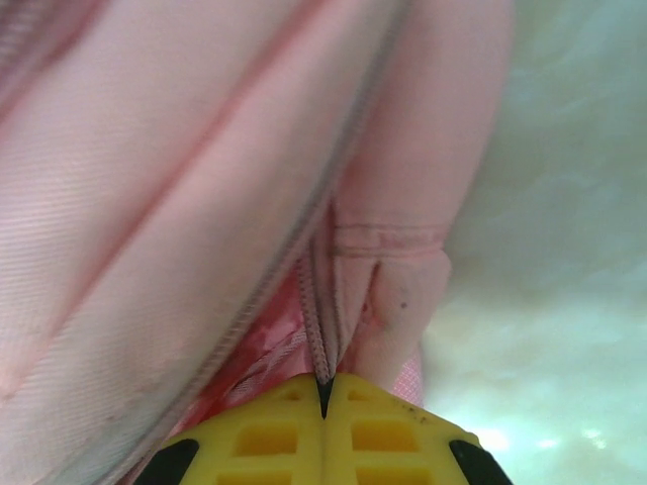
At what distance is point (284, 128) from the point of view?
0.11 meters

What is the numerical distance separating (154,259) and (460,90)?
0.10 meters

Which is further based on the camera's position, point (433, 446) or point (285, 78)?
point (285, 78)

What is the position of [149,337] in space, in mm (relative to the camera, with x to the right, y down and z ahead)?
(-40, 21, 90)

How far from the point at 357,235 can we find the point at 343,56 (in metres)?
0.05

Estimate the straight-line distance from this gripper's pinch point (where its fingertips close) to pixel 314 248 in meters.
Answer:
0.04

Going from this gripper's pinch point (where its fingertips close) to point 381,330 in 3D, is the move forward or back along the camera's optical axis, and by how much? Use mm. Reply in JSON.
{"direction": "forward", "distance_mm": 22}

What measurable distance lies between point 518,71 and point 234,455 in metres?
0.14

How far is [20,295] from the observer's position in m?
0.10

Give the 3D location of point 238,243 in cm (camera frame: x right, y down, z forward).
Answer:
(-2.1, -0.1, 9.9)

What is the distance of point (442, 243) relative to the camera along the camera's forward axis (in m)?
0.13

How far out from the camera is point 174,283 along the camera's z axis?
3.67 inches

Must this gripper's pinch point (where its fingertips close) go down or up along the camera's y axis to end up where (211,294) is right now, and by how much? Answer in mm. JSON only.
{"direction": "up", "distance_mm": 24}

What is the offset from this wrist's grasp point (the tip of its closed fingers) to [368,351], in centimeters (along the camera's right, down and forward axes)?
(1.2, -0.5, 2.1)

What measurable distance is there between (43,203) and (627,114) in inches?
6.88

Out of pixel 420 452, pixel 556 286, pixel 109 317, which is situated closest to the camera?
pixel 420 452

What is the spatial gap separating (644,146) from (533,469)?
11.4 centimetres

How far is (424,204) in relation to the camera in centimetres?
12.3

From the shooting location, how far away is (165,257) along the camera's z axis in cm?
9.4

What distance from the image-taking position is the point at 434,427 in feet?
0.22

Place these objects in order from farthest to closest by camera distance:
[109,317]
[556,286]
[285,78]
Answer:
[556,286] → [285,78] → [109,317]

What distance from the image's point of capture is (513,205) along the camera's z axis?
13.4 centimetres

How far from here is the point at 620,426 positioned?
13.0cm

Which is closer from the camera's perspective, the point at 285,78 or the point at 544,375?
the point at 285,78

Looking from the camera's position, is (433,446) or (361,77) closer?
(433,446)

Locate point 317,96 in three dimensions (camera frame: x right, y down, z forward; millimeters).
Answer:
(-2, -42, 110)

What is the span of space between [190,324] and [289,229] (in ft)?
0.11
